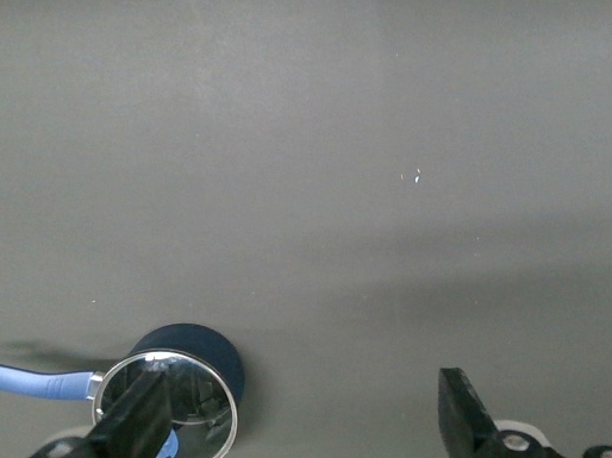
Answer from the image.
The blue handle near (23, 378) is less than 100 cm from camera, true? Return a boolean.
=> True
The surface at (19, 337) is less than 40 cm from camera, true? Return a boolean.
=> False
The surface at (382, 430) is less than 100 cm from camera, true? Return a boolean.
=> True
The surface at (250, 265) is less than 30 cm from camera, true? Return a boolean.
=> False
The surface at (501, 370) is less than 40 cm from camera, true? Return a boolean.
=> False
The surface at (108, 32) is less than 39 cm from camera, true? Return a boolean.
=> False
